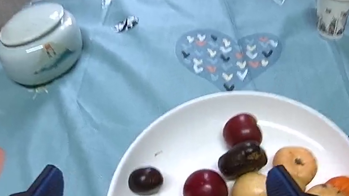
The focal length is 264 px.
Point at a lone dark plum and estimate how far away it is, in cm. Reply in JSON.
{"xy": [145, 180], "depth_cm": 22.7}
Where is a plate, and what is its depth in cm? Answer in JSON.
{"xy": [164, 130], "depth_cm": 26.6}
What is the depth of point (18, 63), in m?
0.33
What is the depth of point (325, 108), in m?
0.30
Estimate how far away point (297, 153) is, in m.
0.22
